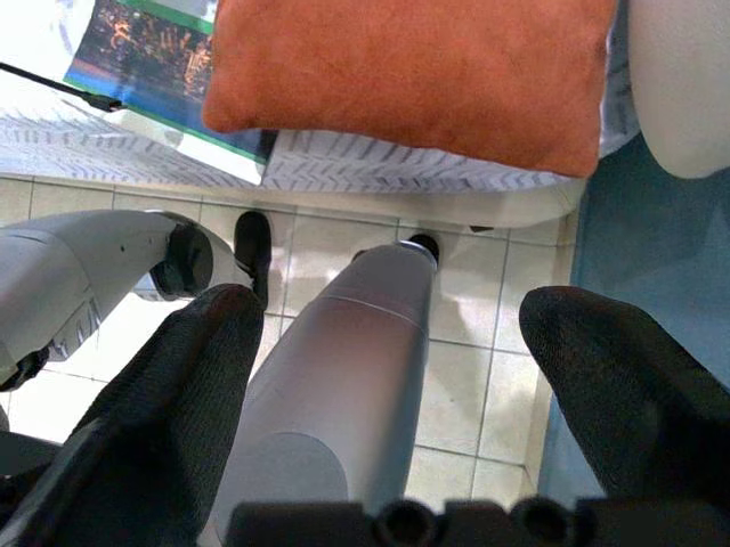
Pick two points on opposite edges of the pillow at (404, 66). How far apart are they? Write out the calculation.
True size ≈ 22.8 cm
Opposite edges: (214, 45), (602, 89)
Apparent size = √((602 - 214)² + (89 - 45)²) = 390 px
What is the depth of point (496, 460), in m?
0.766
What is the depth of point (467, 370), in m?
0.764
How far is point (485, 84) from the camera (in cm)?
24.3
